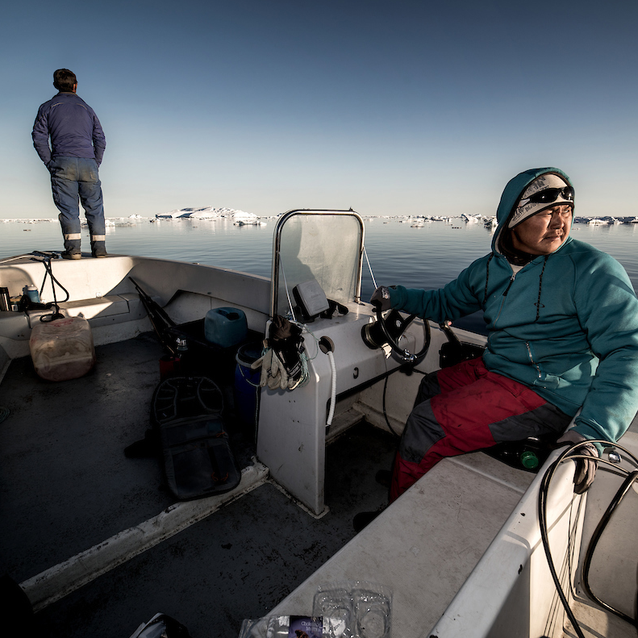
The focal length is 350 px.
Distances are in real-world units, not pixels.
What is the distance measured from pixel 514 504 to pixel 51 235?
34055 millimetres

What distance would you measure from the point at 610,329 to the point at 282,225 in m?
1.61

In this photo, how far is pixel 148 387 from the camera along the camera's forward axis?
325 centimetres

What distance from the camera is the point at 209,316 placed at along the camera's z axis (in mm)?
3181

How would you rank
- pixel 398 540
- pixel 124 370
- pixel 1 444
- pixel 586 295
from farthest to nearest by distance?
1. pixel 124 370
2. pixel 1 444
3. pixel 586 295
4. pixel 398 540

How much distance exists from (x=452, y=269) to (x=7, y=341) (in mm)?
11846

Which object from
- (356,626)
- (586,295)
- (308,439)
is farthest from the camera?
(308,439)

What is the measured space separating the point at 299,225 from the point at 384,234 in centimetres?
3223

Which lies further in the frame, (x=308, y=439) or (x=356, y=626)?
(x=308, y=439)

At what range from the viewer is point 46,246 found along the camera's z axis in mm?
16839

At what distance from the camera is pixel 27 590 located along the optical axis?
4.58ft

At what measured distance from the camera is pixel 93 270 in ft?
14.6

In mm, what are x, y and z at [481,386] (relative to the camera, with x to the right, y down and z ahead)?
(746, 310, 1585)

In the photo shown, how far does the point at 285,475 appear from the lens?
206 centimetres

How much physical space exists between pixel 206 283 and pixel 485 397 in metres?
3.44

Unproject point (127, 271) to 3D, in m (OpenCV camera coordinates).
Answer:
(-2.63, -0.65, 4.76)

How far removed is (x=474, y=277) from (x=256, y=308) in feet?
7.46

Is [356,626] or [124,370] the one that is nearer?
[356,626]

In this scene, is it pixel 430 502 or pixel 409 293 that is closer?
pixel 430 502

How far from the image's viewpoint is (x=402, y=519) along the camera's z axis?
1.21 meters

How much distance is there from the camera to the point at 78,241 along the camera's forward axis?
14.8 ft

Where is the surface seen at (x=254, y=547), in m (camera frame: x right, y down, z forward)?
(-0.32, 1.15, 1.74)

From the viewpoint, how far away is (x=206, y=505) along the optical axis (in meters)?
1.90
